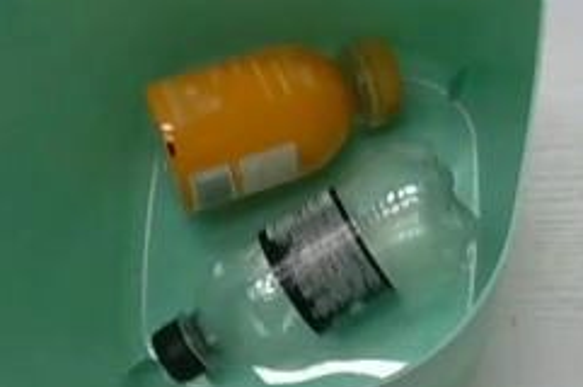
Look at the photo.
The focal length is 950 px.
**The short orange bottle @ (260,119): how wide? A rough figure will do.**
6 centimeters

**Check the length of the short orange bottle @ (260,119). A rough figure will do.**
12 centimeters

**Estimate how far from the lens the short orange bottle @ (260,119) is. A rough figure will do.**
43 centimeters

